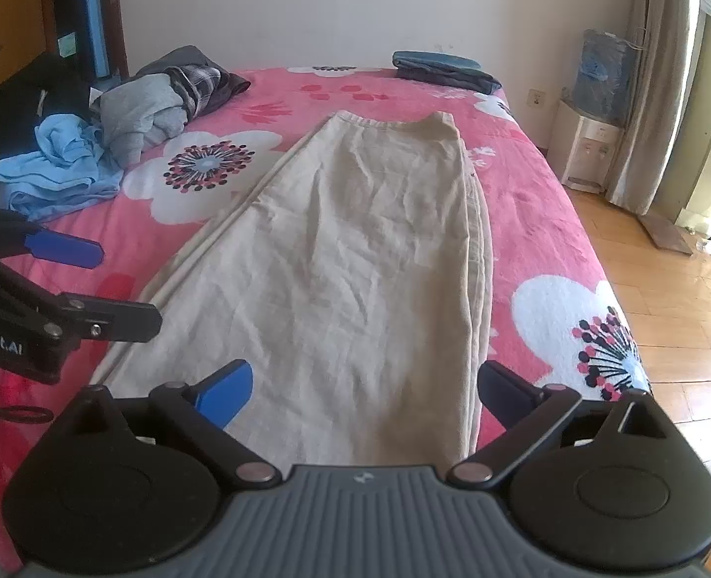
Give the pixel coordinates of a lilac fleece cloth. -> No lilac fleece cloth visible
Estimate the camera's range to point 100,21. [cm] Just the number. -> 148.3
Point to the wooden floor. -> 673,289
